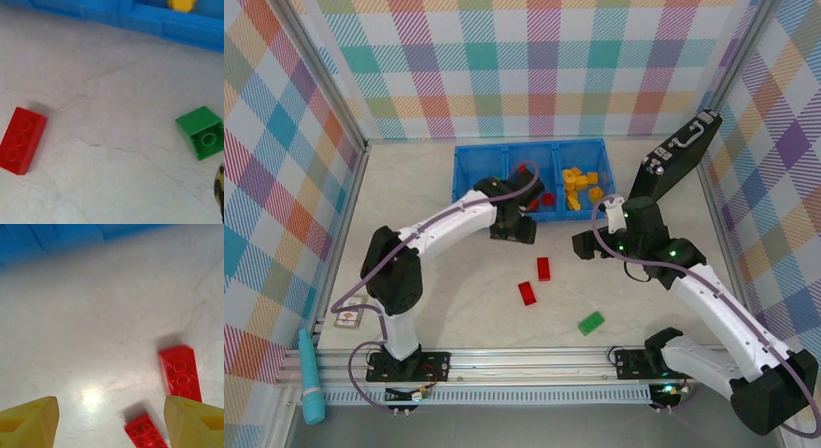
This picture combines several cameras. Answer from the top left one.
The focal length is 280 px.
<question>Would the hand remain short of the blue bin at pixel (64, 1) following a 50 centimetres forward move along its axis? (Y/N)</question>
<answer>N</answer>
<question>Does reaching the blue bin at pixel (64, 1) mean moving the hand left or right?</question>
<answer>left</answer>
